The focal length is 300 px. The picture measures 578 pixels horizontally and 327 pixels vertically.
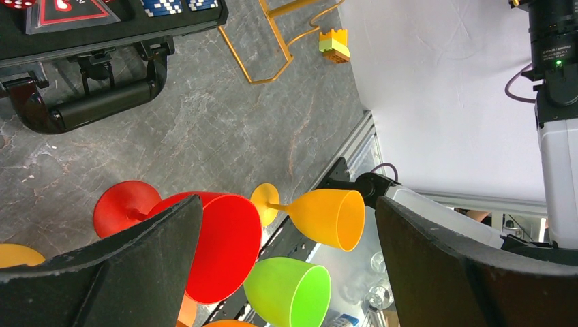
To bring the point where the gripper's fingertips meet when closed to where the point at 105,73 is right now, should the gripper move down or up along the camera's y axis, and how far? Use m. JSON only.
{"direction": "up", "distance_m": 0.104}

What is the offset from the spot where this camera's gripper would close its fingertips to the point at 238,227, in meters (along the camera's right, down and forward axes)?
(-0.047, 0.038, 0.114)

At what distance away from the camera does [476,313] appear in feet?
0.224

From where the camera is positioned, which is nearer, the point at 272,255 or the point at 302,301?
the point at 302,301

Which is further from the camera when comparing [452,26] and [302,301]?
[452,26]

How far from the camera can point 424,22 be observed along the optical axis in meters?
0.635

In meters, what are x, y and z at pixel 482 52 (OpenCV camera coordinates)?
(0.398, -0.236, 0.613)

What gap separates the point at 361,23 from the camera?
703 mm

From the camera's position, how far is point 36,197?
266 millimetres

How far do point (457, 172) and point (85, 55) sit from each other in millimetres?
847

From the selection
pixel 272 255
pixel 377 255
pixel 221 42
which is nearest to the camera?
pixel 221 42

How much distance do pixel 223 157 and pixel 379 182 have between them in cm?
29.8

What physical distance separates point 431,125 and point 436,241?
2.488 ft

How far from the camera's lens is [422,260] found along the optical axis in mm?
95

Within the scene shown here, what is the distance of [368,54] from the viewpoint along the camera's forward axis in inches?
29.12

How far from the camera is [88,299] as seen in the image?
0.065m

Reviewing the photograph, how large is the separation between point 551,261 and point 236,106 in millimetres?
479

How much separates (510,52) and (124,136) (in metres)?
0.707

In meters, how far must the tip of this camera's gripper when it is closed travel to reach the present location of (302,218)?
0.271

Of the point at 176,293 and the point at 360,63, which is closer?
the point at 176,293

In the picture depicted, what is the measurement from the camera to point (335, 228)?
38.1 centimetres

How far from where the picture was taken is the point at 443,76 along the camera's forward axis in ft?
2.236

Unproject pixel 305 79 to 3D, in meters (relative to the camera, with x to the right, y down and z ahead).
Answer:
(0.024, -0.169, 0.586)

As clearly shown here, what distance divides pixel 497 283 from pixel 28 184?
34.5cm

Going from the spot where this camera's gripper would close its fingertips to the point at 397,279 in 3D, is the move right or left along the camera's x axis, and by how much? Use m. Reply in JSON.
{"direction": "right", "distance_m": 0.043}

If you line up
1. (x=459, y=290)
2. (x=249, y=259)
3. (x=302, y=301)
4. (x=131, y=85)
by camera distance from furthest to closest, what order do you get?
(x=302, y=301)
(x=131, y=85)
(x=249, y=259)
(x=459, y=290)

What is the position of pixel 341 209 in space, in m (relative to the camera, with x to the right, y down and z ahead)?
(0.068, 0.065, 0.426)
